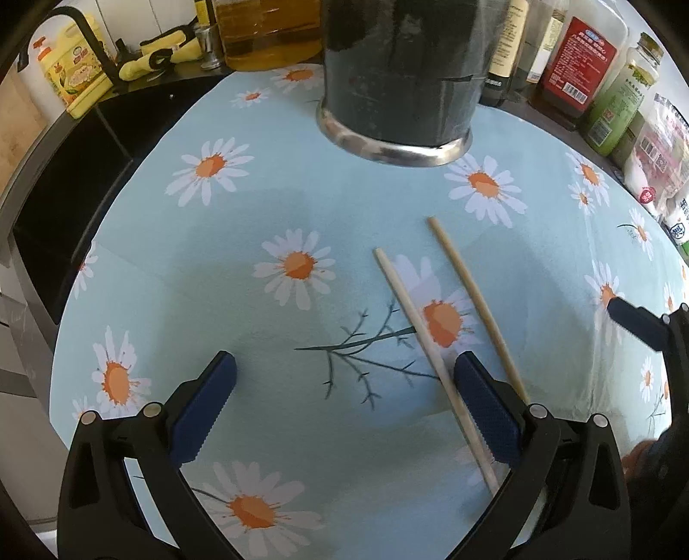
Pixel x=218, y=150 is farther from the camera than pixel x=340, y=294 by 3.6 cm.
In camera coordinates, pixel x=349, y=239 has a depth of 13.4 cm.
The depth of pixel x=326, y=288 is 12.5 cm.
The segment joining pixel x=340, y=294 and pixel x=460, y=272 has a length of 6.3 cm.
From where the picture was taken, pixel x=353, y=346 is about 11.6 cm away.
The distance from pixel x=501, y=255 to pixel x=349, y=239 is 8.7 cm.
